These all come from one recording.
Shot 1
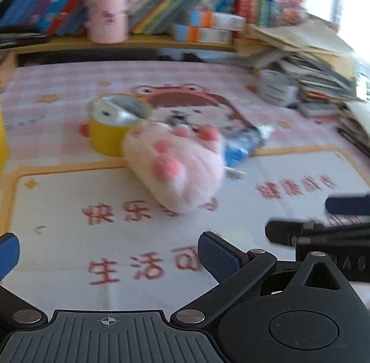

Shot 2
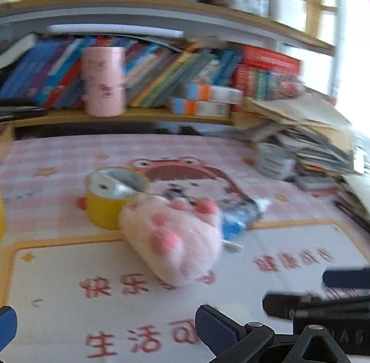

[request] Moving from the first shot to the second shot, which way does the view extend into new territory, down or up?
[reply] Up
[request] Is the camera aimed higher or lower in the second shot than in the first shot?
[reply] Higher
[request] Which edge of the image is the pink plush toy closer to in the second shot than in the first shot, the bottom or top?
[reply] Bottom
